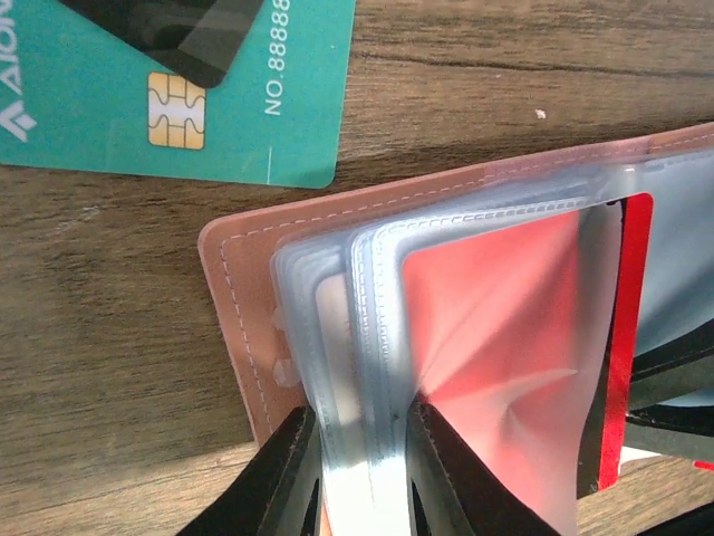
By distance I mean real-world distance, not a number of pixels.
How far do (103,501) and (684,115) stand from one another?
6.37 inches

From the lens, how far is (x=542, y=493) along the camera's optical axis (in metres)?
0.117

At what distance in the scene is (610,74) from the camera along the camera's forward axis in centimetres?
9.6

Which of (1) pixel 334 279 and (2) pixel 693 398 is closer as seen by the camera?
(1) pixel 334 279

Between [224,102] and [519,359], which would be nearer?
[224,102]

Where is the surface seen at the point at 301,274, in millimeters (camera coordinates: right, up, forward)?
(-10, 0, 74)

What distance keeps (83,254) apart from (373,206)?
0.170ft

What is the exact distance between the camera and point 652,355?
0.357ft

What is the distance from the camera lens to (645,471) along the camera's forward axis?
0.167 meters

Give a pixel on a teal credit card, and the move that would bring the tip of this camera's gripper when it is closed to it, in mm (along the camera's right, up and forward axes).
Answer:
(167, 101), offset (-31, 62, -26)

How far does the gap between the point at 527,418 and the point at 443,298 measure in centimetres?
4.5

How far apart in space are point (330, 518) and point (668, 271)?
0.099 metres

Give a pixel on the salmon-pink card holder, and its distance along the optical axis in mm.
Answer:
[239,324], 85 mm

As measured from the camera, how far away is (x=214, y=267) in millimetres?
80

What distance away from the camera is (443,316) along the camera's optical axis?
87 millimetres

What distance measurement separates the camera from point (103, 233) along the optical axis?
0.238 feet

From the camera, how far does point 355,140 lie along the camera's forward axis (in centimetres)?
8.2

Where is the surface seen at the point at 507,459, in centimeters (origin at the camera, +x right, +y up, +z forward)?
(3.6, -4.7, 10.9)
